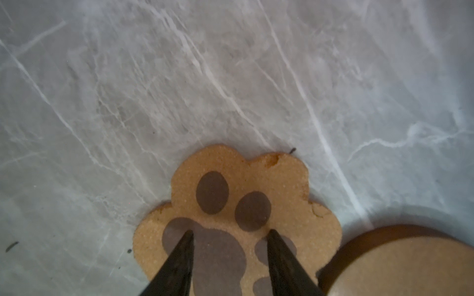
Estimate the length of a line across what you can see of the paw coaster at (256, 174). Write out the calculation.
True span: about 11.9 cm
Opposite edges: (142, 220), (338, 220)
Apparent span = 338 - 142 = 196 px
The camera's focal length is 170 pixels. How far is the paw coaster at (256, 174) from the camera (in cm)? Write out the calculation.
Depth = focal length * true span / apparent span = 170 * 11.9 / 196 = 10.3 cm
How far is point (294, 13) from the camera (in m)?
0.095
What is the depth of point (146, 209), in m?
0.111
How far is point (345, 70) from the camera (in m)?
0.096
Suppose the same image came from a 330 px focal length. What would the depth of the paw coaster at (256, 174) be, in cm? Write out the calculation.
Depth = focal length * true span / apparent span = 330 * 11.9 / 196 = 20.0 cm
